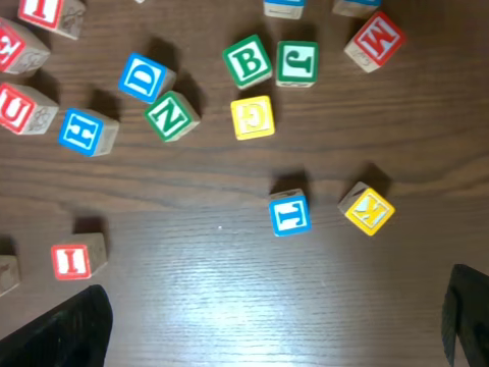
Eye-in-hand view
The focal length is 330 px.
How much is the width of the plain yellow cube at x=254, y=122? Report lengths in meters. Answer: I'd say 0.031m.
Depth estimate for the plain yellow cube at x=254, y=122, please. Report lengths in meters. Answer: The depth is 0.258m.
